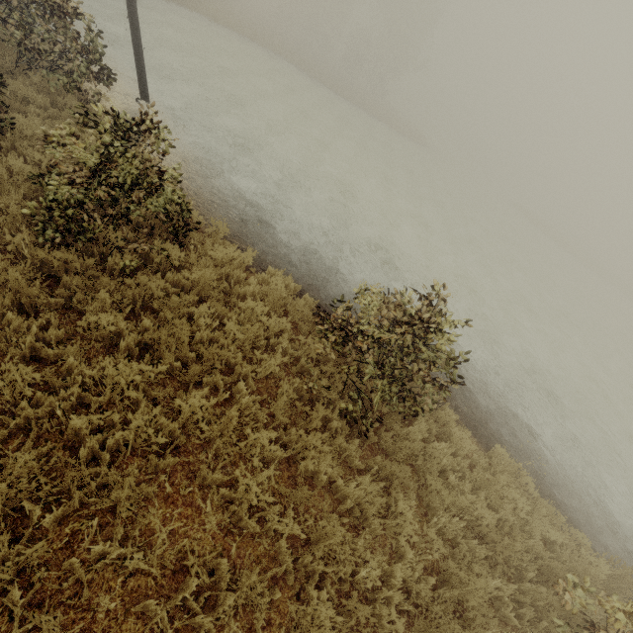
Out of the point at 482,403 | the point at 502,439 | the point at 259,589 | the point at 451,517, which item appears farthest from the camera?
the point at 482,403

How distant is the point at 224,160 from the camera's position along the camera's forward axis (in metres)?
10.7

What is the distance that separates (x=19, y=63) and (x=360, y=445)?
1101 cm

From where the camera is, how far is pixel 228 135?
1249 centimetres

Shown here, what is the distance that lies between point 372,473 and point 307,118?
75.2 ft

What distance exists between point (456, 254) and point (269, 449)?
655 inches

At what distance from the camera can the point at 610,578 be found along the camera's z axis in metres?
5.97

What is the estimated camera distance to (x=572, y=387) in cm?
1297

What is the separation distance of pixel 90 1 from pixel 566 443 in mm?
26358

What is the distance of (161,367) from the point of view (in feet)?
13.8

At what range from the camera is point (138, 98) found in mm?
10523

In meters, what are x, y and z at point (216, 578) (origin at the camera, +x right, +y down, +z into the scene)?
(-1.06, 2.77, 3.35)

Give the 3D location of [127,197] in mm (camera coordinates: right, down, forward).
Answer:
(-3058, -1924, 5109)

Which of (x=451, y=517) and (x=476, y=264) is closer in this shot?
(x=451, y=517)

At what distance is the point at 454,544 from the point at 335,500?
226cm

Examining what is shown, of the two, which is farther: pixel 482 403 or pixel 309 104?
pixel 309 104

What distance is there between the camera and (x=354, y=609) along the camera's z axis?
362cm

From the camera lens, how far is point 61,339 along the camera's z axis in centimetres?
432

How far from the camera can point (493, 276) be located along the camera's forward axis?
18.8 metres

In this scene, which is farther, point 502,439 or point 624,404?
point 624,404

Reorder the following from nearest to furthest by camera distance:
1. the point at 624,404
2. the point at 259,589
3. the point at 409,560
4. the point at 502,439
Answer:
the point at 259,589, the point at 409,560, the point at 502,439, the point at 624,404
